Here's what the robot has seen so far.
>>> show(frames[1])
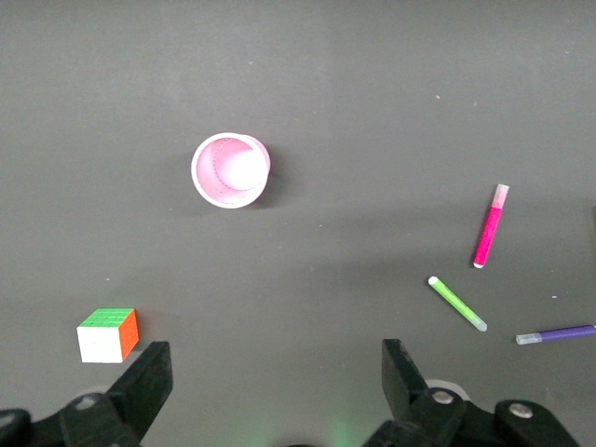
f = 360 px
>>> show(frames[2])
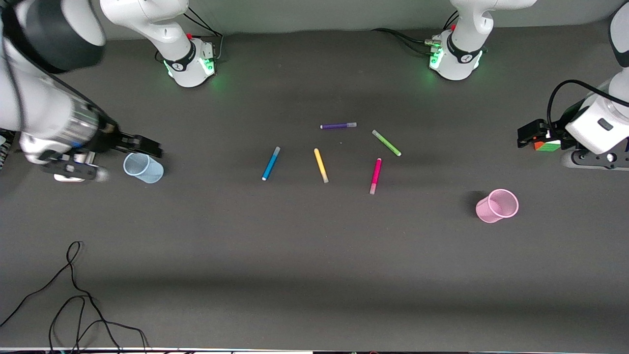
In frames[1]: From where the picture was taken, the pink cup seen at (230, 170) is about 0.523m away.
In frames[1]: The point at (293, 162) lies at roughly 0.526m from the camera.
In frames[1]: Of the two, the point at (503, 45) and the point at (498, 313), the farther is the point at (498, 313).
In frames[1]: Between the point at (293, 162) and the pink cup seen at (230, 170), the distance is 0.093m.
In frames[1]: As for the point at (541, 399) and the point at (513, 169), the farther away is the point at (541, 399).
